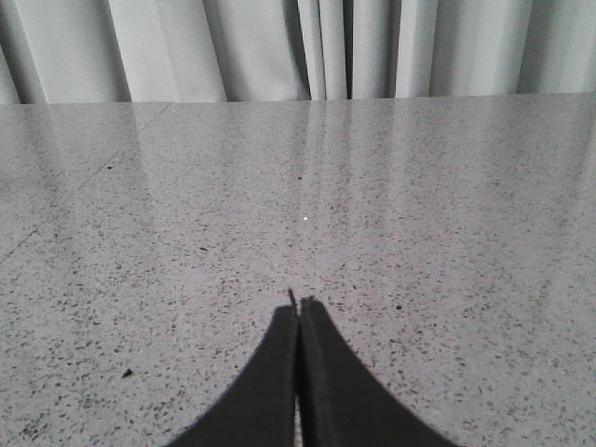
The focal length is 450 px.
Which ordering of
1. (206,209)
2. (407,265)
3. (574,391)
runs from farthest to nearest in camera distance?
(206,209) → (407,265) → (574,391)

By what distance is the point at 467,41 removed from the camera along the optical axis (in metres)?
0.584

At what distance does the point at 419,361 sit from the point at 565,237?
0.490ft

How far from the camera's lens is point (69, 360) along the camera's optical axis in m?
0.211

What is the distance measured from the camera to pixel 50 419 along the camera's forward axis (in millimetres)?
183

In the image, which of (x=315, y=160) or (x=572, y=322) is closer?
(x=572, y=322)

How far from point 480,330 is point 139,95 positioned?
56.3cm

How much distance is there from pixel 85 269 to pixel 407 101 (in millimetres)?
439

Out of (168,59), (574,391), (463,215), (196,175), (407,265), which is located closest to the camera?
(574,391)

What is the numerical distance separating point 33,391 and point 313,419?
0.176 m

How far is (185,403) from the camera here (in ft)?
0.617

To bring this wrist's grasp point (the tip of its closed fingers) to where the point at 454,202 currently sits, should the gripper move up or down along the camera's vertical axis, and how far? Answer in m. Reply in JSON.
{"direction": "up", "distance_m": 0.040}

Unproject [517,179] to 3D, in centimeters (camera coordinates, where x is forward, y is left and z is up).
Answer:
(36.6, -17.2, 2.8)

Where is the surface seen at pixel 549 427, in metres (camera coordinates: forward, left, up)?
(0.173, -0.093, -0.080)

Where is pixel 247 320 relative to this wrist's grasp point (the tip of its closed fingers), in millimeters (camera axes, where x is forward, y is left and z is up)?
(113, 28, -22)

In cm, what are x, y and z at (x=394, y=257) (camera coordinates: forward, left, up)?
(27.6, -5.6, -2.6)

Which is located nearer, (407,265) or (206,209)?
(407,265)

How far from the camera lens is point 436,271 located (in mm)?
262

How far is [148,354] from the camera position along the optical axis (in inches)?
8.38

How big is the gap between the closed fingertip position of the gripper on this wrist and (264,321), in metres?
0.115

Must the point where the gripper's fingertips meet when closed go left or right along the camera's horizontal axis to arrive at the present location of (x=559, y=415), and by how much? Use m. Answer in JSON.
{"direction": "right", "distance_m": 0.099}

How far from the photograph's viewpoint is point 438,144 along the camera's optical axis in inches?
17.38

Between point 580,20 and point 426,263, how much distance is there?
48.6 cm

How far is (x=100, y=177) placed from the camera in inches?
15.49

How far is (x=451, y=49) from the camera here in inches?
23.39

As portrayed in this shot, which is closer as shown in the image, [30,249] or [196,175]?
[30,249]

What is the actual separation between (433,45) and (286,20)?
19.4 cm
